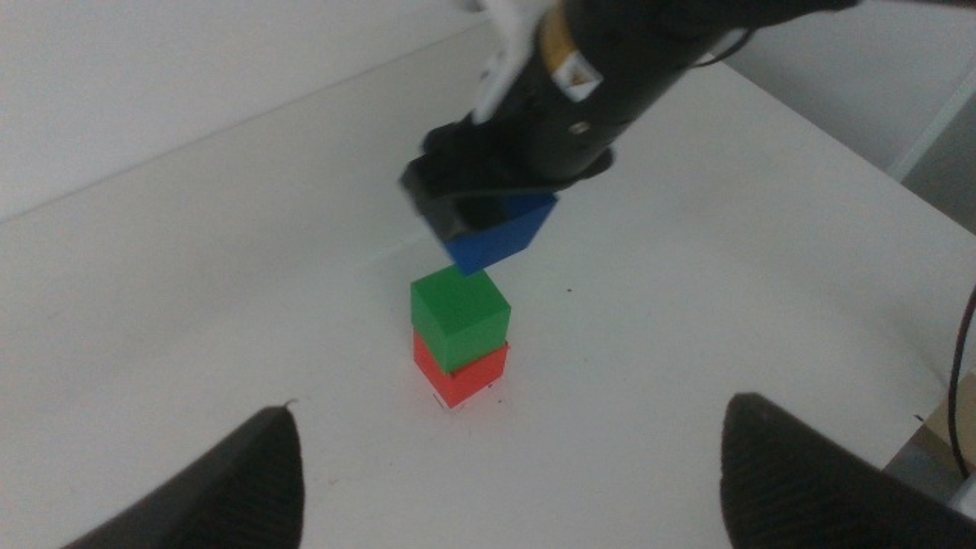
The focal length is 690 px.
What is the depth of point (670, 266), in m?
0.631
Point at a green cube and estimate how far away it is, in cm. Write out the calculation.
Location: (459, 305)
Edges: (439, 272), (482, 356)
Size in the image = √((482 − 439)² + (356 − 272)²) = 94 px
True size ≈ 6.9 cm
Depth = focal length × true size / size in the image = 690 × 6.9 / 94 = 50.6 cm
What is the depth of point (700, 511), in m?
0.500
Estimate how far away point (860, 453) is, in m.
0.537
